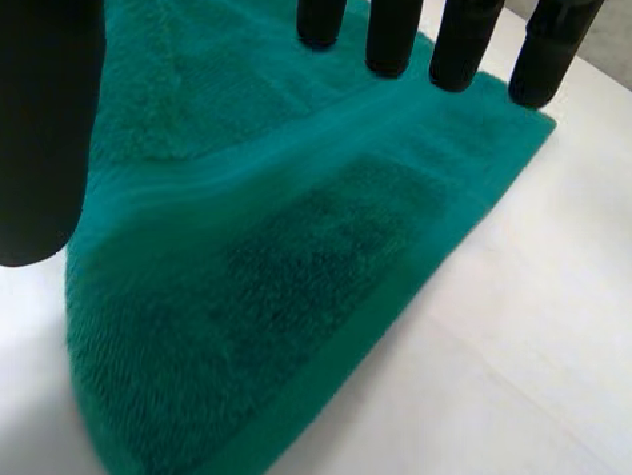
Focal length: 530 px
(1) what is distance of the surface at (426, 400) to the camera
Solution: about 19.2 cm
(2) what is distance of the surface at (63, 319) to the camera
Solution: about 16.6 cm
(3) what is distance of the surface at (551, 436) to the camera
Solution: about 20.4 cm
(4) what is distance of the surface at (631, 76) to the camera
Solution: about 60.9 cm
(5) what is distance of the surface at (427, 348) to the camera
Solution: about 20.9 cm
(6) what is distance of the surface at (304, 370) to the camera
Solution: about 18.4 cm
